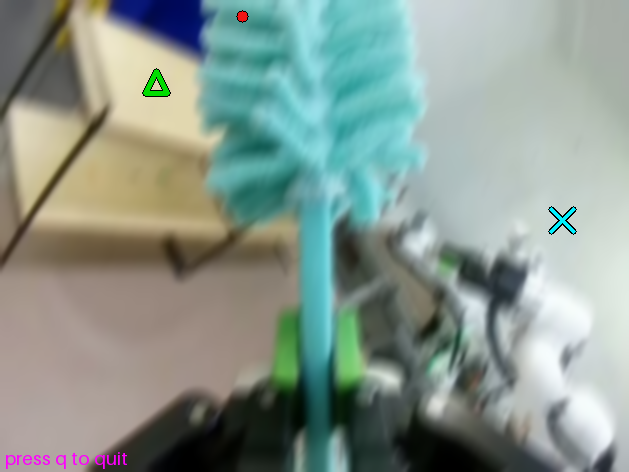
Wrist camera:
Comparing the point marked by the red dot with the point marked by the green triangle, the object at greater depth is the point marked by the green triangle.
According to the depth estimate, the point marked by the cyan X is 3.20 metres from the camera.
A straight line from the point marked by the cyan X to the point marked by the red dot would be 3.70 metres long.
